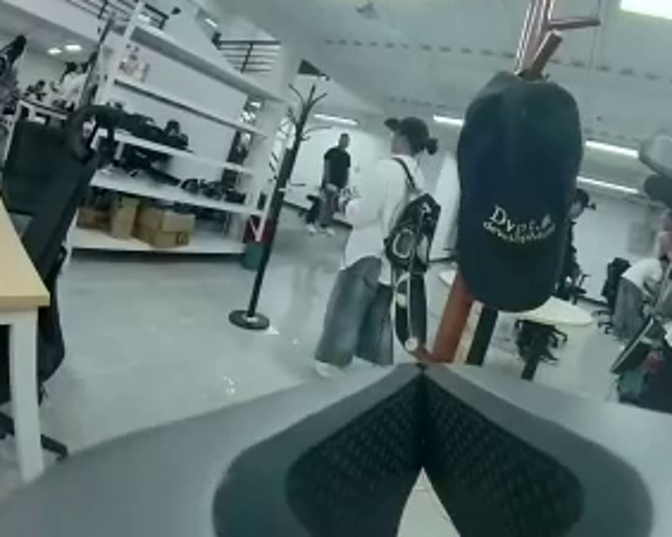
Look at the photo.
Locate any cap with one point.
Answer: <518, 187>
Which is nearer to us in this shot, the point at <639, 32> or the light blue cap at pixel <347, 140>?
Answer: No light blue cap in view
